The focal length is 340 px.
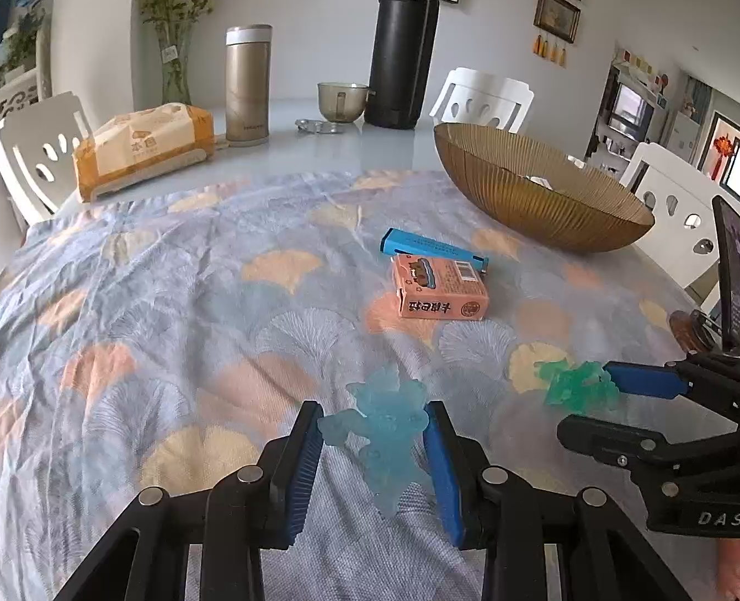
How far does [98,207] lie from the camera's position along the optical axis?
279mm

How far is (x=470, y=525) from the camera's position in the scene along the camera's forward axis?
0.188ft

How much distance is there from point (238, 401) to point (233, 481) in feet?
0.270

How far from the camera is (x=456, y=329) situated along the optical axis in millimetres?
200

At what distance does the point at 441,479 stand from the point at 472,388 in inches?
3.87

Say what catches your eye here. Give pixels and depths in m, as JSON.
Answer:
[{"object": "tissue pack", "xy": [143, 146], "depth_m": 0.317}, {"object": "blue box", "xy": [430, 248], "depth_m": 0.246}, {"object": "orange box", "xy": [441, 289], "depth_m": 0.197}, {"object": "black thermos", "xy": [402, 44], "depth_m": 0.496}, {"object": "gold flask", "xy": [248, 85], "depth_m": 0.400}, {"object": "ribbed amber bowl", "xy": [540, 193], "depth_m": 0.228}]

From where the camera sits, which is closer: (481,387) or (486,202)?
(481,387)

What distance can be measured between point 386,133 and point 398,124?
0.208ft

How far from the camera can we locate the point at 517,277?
255mm

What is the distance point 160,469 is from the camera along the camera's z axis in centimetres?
11.2

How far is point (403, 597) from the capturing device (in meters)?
0.088

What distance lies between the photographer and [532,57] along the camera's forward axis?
0.997 metres

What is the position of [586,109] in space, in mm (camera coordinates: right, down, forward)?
(1071, -974, 1239)

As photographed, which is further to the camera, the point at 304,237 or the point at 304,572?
the point at 304,237

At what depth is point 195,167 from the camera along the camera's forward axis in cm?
37.5

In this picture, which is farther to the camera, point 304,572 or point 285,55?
point 285,55

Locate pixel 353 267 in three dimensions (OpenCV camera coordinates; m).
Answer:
(-0.011, -0.023, 0.237)

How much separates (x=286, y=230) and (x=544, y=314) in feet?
0.684
